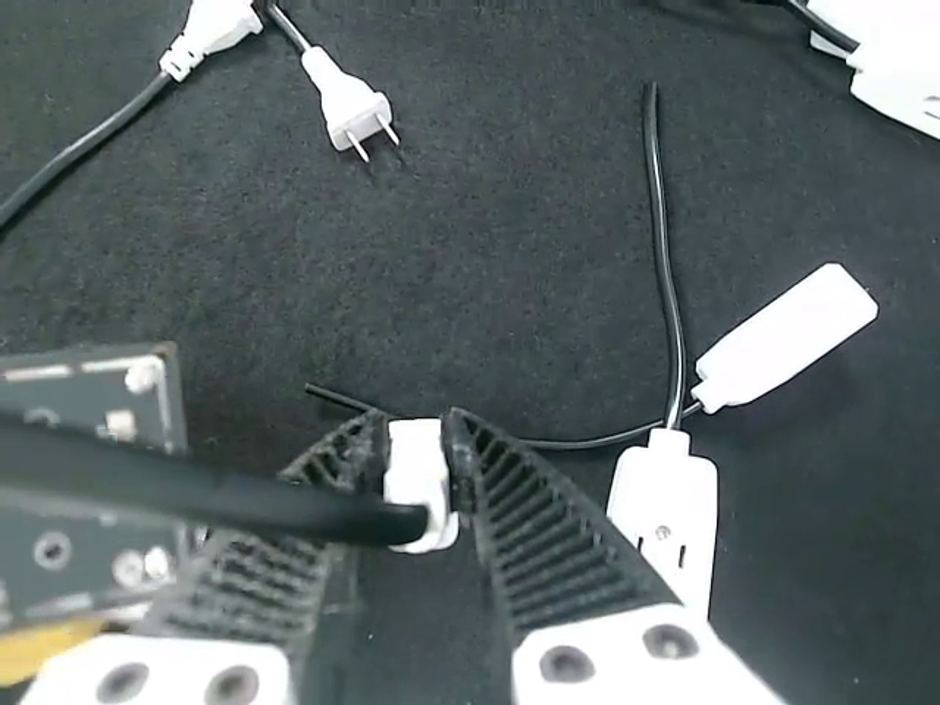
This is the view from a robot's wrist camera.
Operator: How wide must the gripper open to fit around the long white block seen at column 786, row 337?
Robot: Close to 21 millimetres.
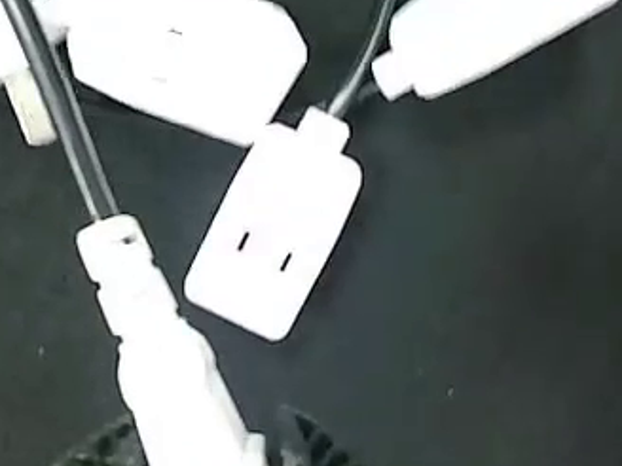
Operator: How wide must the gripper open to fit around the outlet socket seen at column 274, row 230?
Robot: Close to 30 millimetres.
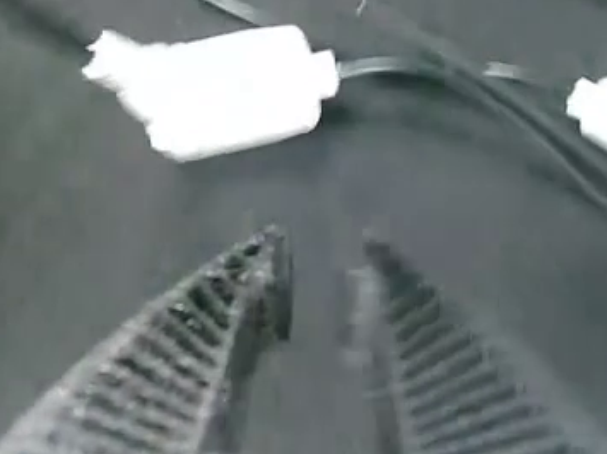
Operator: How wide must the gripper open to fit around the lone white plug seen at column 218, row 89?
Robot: Close to 37 millimetres.
